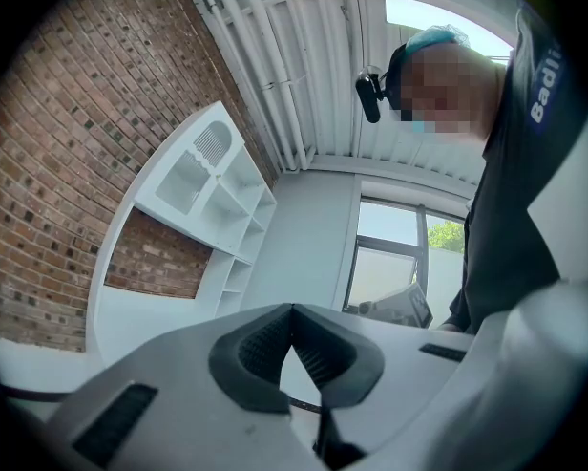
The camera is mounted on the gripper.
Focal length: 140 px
Estimate depth: the spot at pixel [368, 175].
A) 6.52 m
B) 3.42 m
C) 1.79 m
=> C) 1.79 m
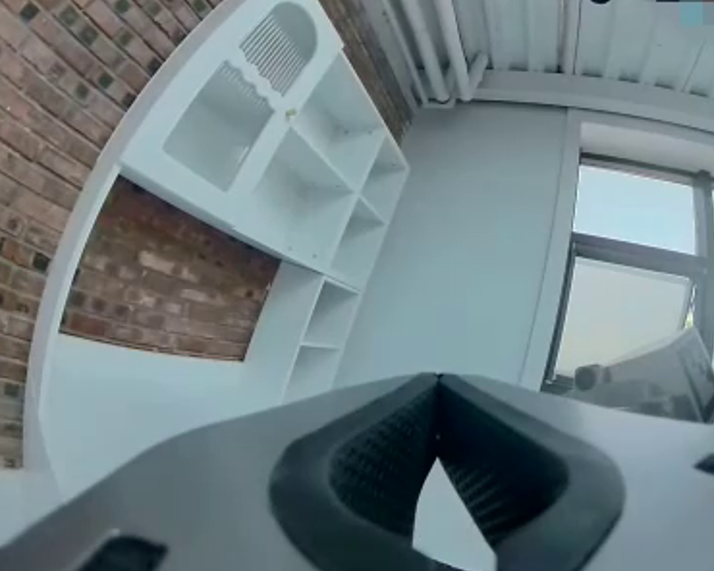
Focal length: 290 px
Estimate depth: the spot at pixel [635, 205].
A) 1.29 m
B) 2.80 m
=> A) 1.29 m
